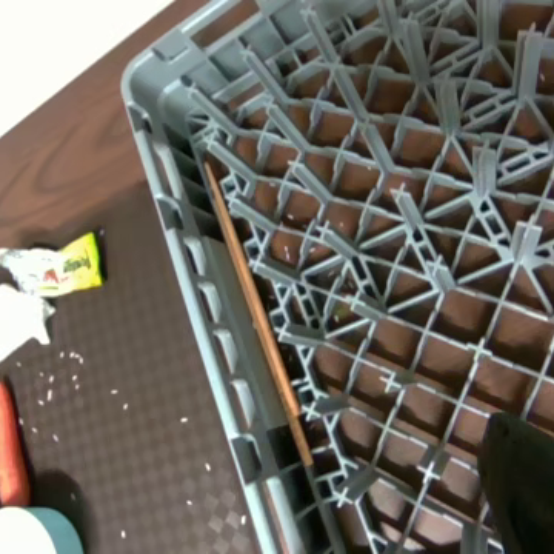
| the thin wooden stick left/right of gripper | right |
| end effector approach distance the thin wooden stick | 284mm |
